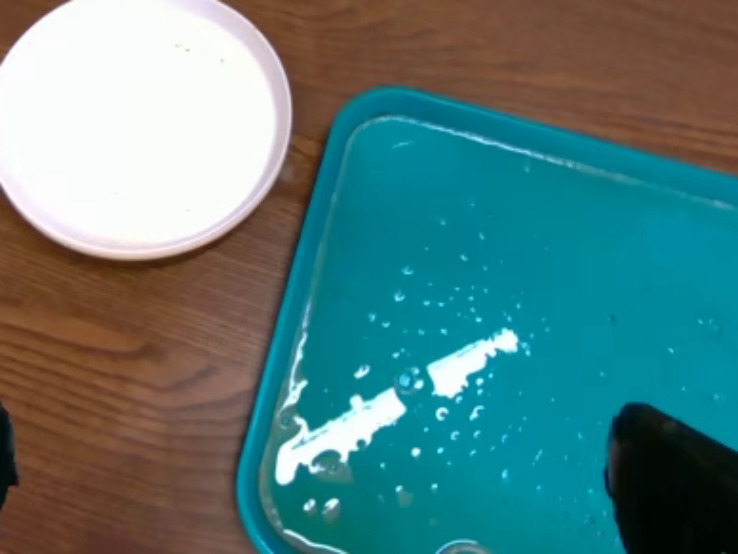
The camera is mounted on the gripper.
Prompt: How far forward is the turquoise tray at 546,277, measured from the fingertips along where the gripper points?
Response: It's 265 millimetres.

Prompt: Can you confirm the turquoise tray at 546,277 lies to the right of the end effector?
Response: Yep

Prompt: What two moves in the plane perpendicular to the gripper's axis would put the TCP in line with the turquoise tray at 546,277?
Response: You'd move 151 millimetres to the right and 138 millimetres down.

